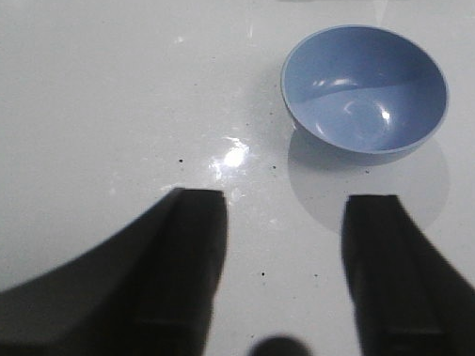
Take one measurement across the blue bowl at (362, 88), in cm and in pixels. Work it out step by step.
Real size ≈ 13.3 cm
Edges: (291, 53), (438, 127)
Size in the image = √((438 − 291)² + (127 − 53)²) = 165 px
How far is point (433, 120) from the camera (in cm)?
36.0
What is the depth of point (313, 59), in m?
0.412
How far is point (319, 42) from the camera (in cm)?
40.9
